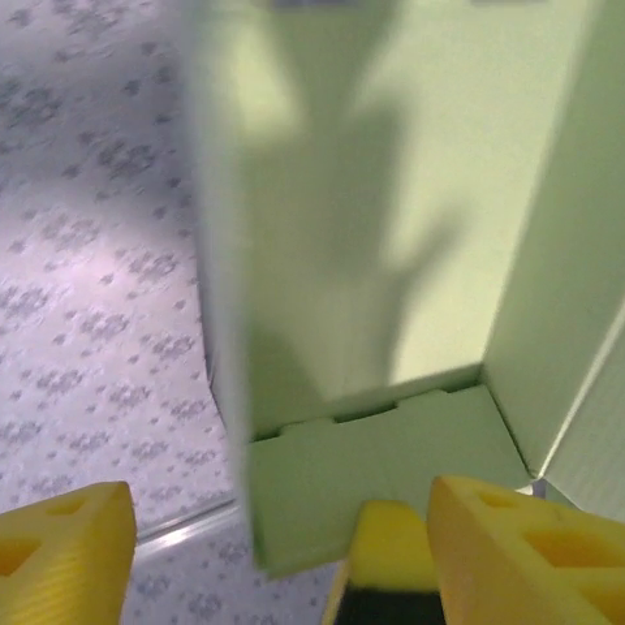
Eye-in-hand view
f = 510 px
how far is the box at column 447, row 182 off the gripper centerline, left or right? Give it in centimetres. right by 4.7
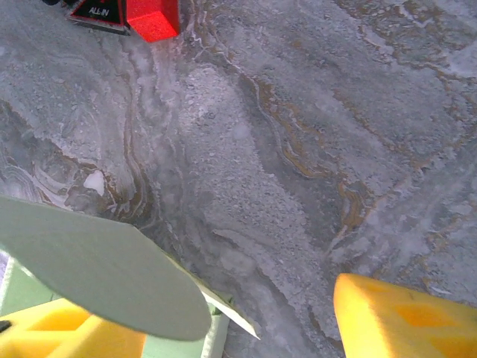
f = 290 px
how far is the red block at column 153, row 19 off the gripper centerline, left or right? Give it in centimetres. left by 6.4
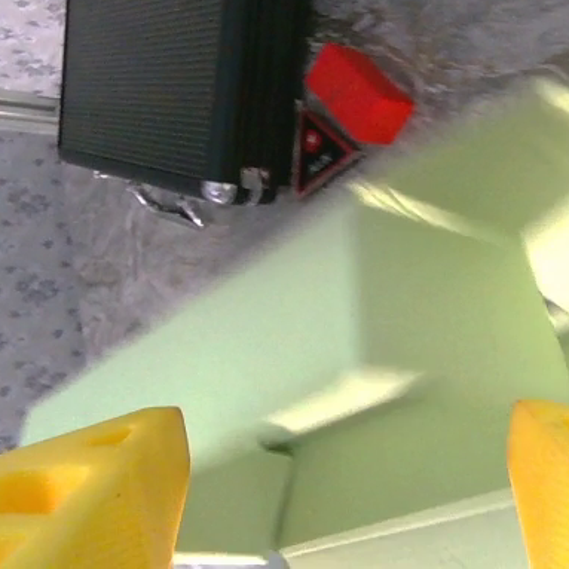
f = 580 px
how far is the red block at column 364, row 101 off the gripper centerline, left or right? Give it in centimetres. right by 1.2
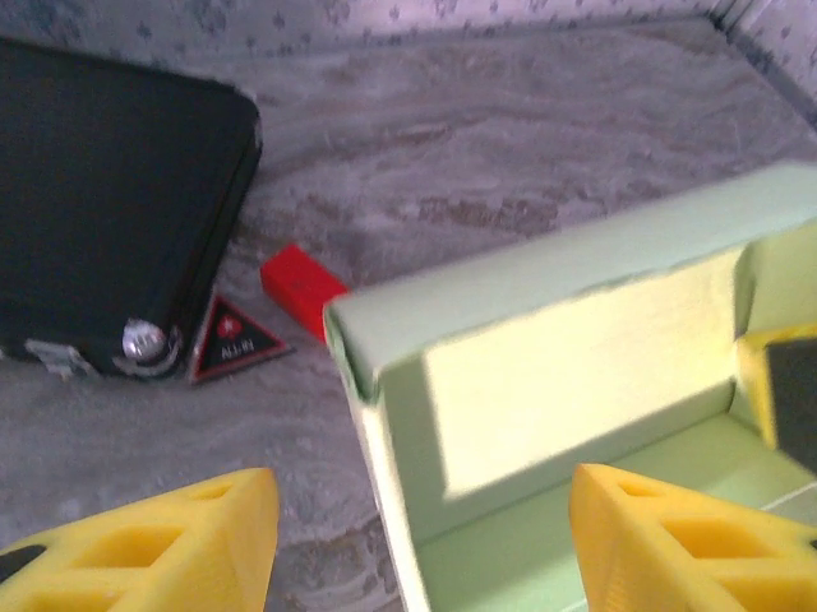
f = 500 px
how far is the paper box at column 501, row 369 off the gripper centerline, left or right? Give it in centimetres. right by 2.5
